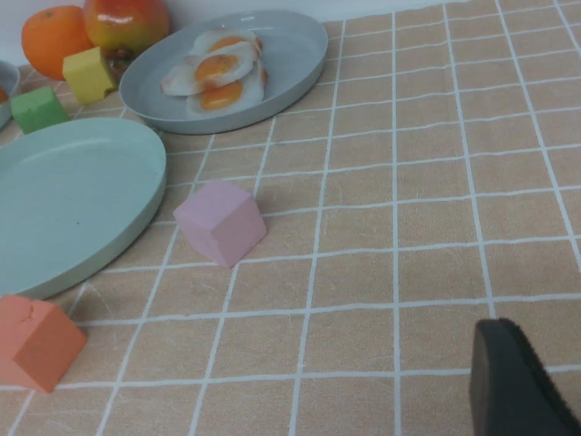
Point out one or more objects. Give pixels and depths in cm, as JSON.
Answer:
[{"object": "eggs", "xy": [216, 69], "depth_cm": 47.2}]

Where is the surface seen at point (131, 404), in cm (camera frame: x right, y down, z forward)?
(-8.0, 9.4, 28.4)

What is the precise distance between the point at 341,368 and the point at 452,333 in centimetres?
5.8

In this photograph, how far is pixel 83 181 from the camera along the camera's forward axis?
437 mm

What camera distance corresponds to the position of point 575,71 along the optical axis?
1.312ft

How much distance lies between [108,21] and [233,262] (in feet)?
1.03

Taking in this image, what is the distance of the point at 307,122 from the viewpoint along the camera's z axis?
43.5 centimetres

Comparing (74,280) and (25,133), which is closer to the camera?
(74,280)

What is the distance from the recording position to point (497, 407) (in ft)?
0.27

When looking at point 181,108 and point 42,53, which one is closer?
point 181,108

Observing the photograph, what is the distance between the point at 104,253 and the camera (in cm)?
34.9

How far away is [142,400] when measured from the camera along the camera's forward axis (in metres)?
0.28

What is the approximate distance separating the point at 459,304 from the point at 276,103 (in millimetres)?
233

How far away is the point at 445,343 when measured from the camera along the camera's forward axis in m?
0.26

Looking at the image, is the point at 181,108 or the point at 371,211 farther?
the point at 181,108

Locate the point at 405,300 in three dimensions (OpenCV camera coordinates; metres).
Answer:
(0.061, 0.044, 0.287)

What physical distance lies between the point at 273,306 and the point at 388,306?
6.4 centimetres

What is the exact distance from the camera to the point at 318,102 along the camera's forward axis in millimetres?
453
